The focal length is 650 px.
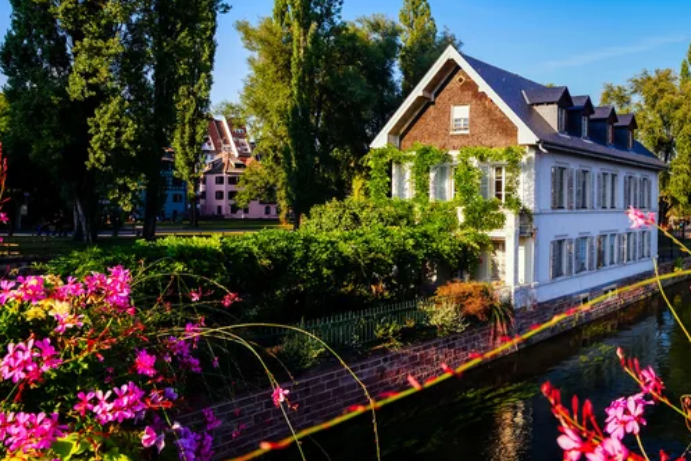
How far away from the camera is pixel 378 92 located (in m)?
40.5

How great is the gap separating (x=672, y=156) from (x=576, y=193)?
73.4 feet

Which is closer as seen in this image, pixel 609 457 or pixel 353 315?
pixel 609 457

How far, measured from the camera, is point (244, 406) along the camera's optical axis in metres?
11.9

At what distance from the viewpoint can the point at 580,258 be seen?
28.4 meters

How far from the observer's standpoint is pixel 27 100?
2777 cm

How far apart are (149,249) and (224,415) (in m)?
3.88

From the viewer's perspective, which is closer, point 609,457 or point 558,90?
point 609,457

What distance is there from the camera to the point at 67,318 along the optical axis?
12.8 feet

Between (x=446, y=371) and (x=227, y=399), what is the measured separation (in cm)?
966

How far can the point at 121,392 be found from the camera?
375 cm

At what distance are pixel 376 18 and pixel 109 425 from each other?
41.8 metres

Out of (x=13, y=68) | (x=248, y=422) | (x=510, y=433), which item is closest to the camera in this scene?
(x=248, y=422)

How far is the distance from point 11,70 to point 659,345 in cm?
2897

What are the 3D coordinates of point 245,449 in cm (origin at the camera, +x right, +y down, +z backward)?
(-183, 400, -1197)

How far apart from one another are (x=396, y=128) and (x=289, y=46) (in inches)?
536

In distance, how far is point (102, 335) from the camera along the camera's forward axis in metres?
3.89

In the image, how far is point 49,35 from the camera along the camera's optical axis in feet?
94.0

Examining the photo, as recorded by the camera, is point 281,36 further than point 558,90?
Yes

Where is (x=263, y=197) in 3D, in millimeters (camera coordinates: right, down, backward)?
(-6756, -2704, -53363)

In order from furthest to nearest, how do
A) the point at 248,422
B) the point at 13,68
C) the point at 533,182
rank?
the point at 13,68, the point at 533,182, the point at 248,422

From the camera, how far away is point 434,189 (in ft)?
86.3

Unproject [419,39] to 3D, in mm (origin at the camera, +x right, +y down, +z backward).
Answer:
(4932, -12784, -42712)
